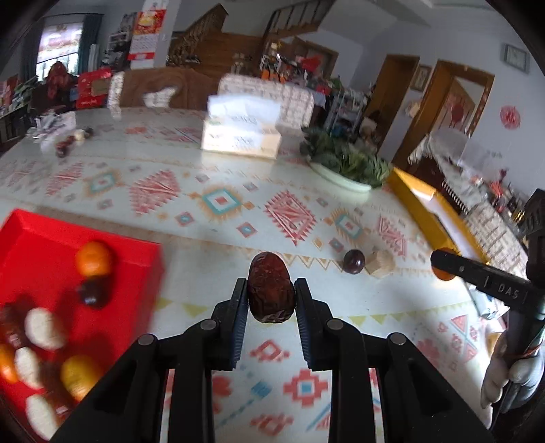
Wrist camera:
Question: How far apart, point to point, are the dark fruit at (354, 259) and the wrinkly brown date at (271, 294) in inches? Return JSON.
Answer: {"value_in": 5.7}

Question: will need to grip the wrinkly brown date at (271, 294), how wide is it
(in inches) Return JSON.
Answer: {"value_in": 0.9}

